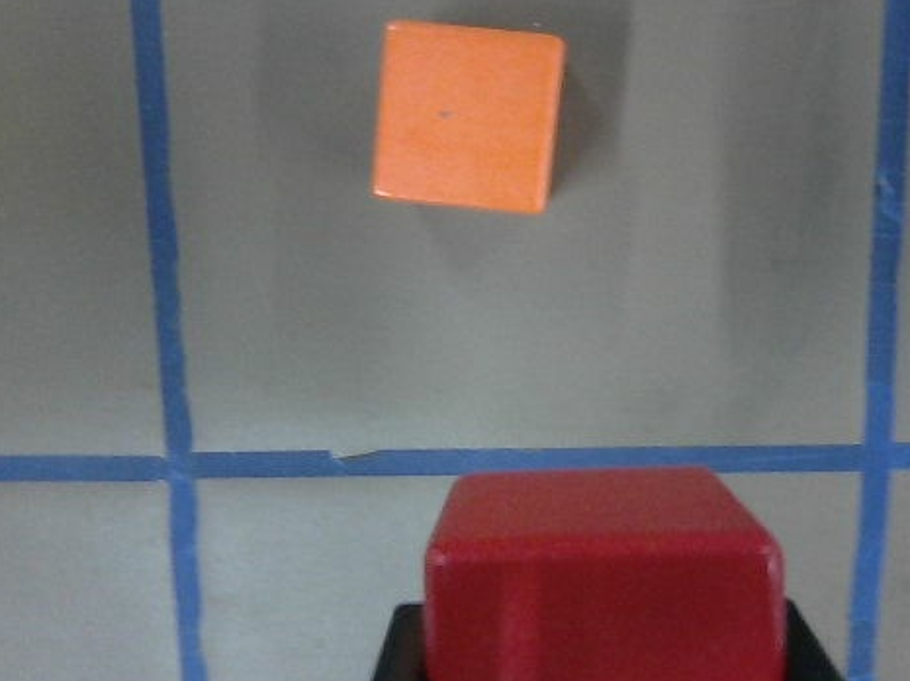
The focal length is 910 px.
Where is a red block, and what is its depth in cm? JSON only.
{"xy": [605, 605], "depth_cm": 12.3}
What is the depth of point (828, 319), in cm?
30.6
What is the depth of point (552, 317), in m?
0.31
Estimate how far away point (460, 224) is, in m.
0.30
